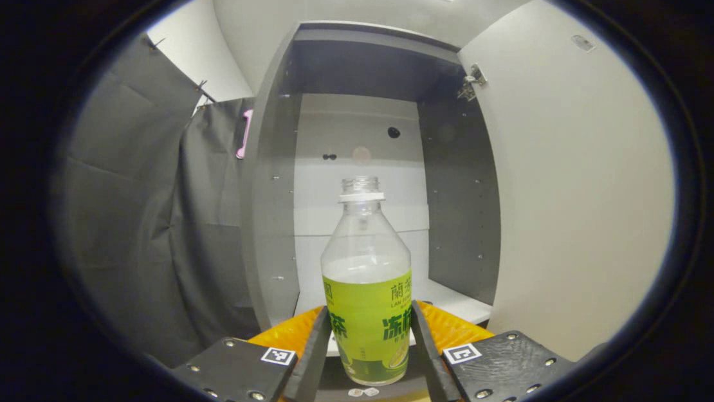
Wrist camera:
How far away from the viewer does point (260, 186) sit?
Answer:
235 mm.
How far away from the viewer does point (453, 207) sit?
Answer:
438 mm.
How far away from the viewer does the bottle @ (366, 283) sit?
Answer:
103 mm.
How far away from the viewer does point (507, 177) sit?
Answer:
263 mm.
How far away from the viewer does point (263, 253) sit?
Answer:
234 mm.
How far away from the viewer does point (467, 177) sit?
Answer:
382 mm.
